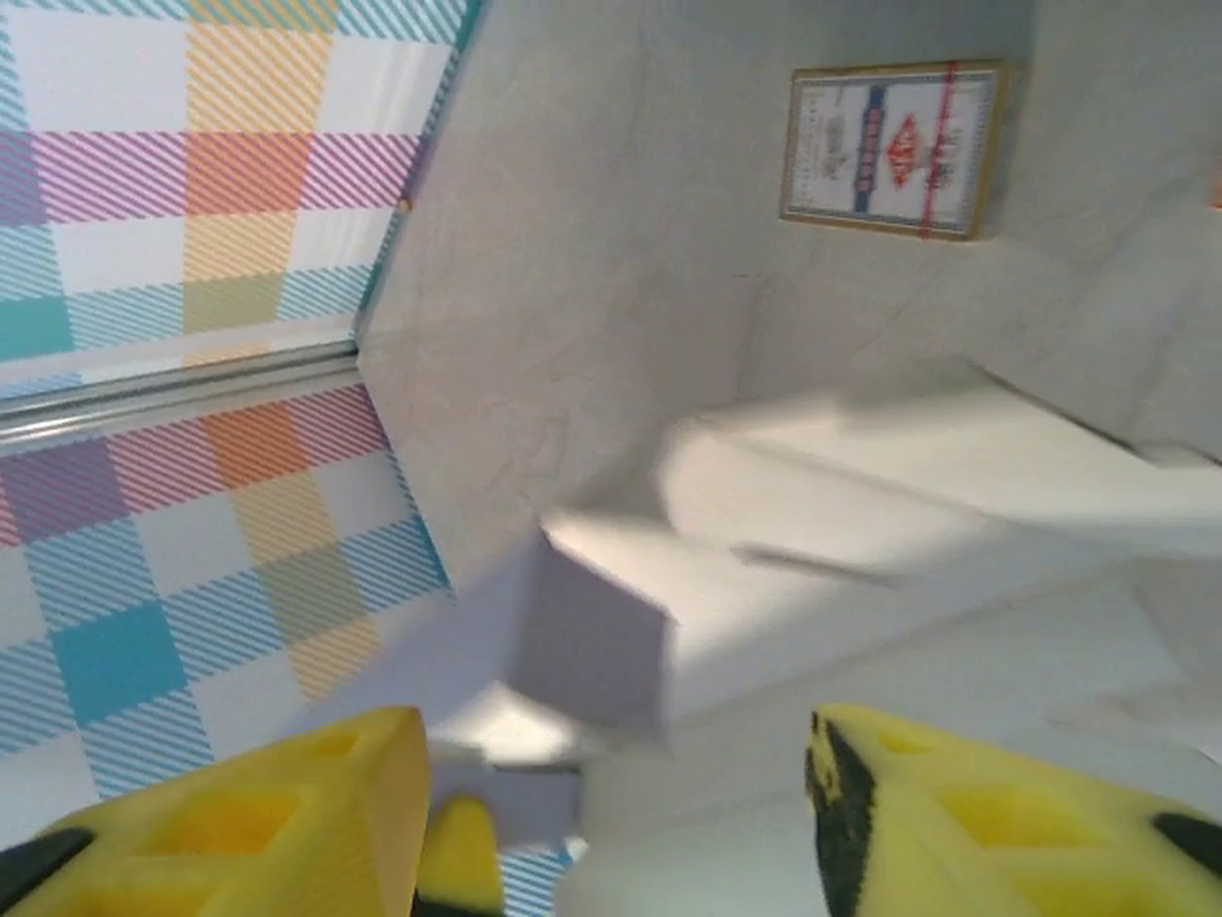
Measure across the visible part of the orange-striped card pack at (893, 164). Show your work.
Actual span ≈ 5.7 cm
Endpoints: (888, 230), (903, 65)
Apparent span = √((903 - 888)² + (230 - 65)²) = 166 px
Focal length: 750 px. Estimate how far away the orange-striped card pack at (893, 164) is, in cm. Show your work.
Distance = focal length × actual span / apparent span = 750 × 5.7 / 166 = 25.8 cm
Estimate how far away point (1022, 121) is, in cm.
25.8
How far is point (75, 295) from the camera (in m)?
0.604
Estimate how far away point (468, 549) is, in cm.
72.2
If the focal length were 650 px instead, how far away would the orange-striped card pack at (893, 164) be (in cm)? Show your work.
Distance = focal length × actual span / apparent span = 650 × 5.7 / 166 = 22.3 cm
